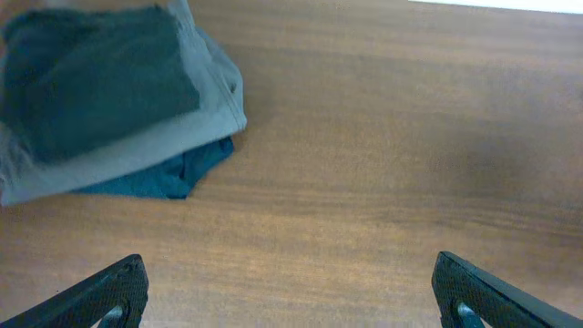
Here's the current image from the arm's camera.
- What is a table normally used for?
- It is used for placing things on while working or eating.
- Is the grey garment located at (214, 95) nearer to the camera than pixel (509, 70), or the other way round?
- Should be the grey garment located at (214, 95).
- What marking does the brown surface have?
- Wood grain streaks
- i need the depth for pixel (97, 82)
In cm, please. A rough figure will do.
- Estimated at 31cm.
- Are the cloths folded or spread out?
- The cloths are folded and piled together.
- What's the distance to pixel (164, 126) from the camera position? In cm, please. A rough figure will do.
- That's 33cm.
